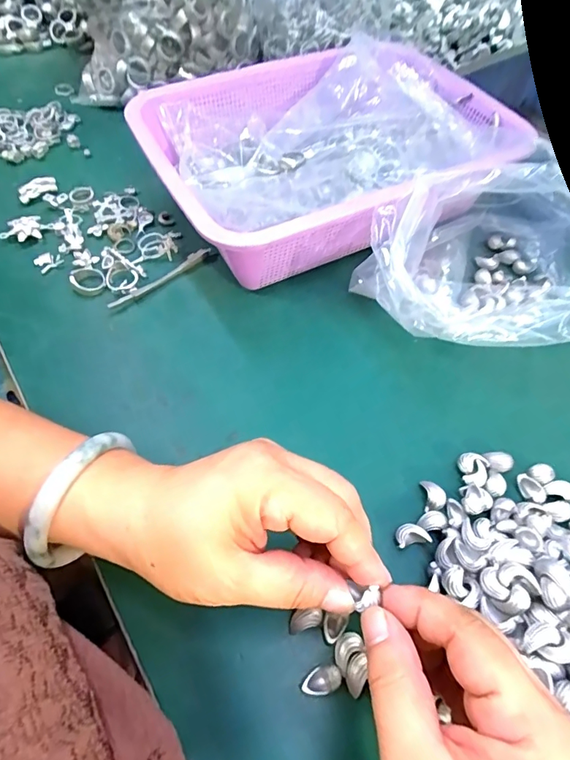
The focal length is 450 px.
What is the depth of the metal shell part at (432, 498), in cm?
28.6
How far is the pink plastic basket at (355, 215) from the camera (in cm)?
40.7
